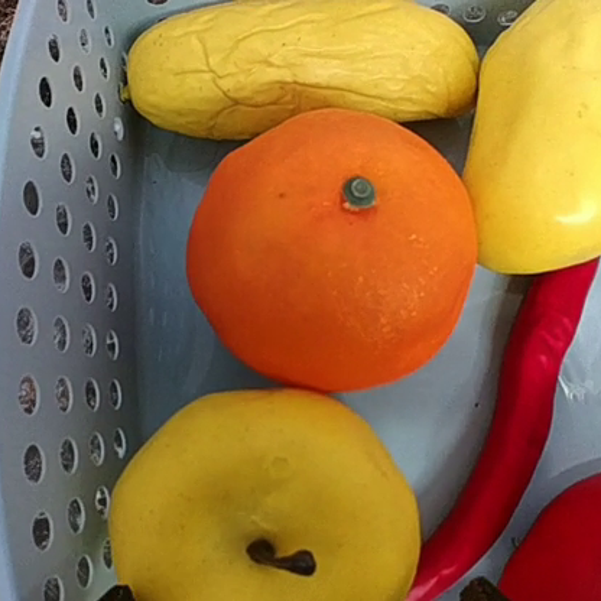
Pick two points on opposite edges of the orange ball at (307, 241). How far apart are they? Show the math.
Real size ≈ 6.6 cm
Edge pixels: (200, 206), (465, 294)
Size in pixels = √((465 − 200)² + (294 − 206)²) = 279 px
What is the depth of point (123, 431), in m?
0.150
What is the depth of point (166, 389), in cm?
16.3
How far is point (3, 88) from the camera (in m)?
0.089
